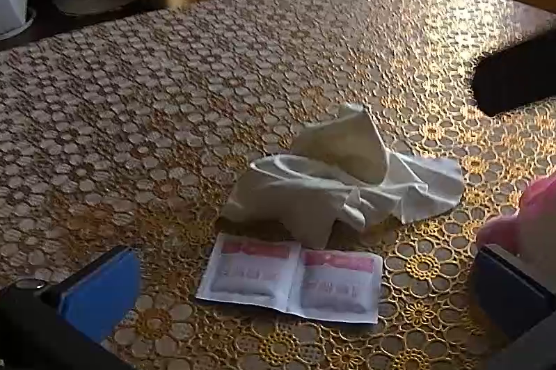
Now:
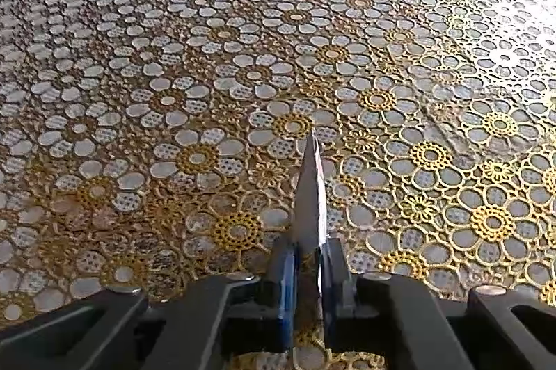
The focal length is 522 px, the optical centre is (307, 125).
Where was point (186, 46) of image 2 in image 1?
[152, 109]
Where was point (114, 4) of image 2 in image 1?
[94, 77]
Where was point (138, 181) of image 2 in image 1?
[127, 206]
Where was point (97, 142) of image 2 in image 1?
[95, 181]
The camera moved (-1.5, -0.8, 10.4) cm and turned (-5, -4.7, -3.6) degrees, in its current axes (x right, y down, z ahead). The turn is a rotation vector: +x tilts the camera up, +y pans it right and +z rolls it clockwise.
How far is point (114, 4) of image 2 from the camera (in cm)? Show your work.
Match in image 1: (94, 77)
Lens distortion: too large to triangulate
Estimated depth ≈ 32.8 cm
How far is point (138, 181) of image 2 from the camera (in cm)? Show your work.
Match in image 1: (127, 206)
Lens distortion: too large to triangulate
Estimated depth ≈ 21.5 cm
